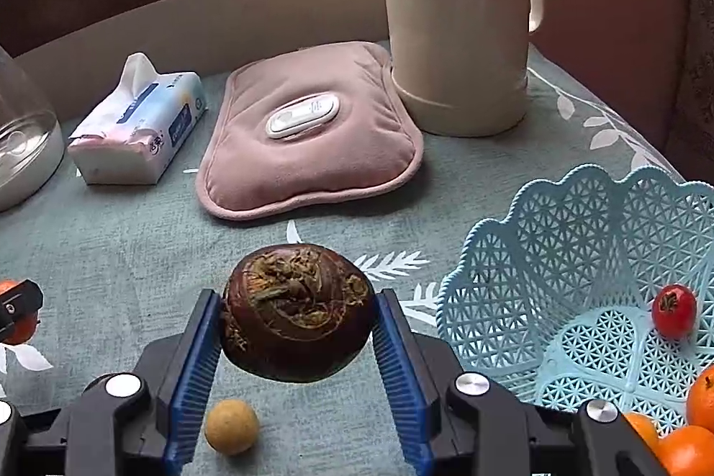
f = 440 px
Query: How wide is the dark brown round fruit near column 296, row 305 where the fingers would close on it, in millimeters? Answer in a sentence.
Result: That'd be about 40 mm.
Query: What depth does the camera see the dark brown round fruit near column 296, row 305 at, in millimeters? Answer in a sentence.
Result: The camera is 109 mm from the dark brown round fruit near column 296, row 305.
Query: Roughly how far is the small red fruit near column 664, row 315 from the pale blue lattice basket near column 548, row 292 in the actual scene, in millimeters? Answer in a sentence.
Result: That's roughly 70 mm.
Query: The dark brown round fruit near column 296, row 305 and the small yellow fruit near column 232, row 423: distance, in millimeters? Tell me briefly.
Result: Estimated: 110 mm.
